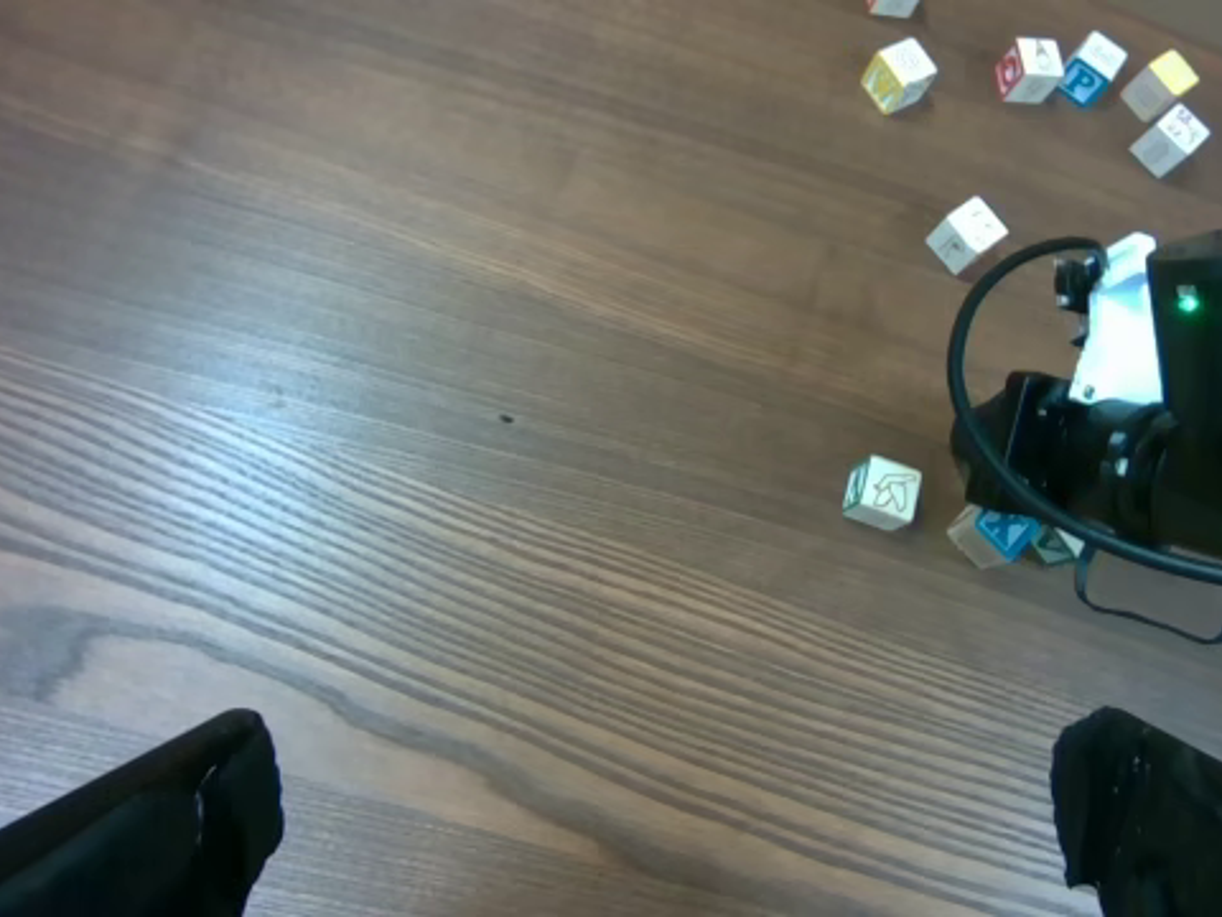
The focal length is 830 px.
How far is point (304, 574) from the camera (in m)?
0.404
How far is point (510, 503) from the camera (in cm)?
43.2
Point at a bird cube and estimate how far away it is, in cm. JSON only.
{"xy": [887, 485], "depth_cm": 44.1}
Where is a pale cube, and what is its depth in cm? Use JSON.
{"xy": [1174, 138], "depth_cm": 55.1}
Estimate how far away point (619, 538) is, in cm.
43.7
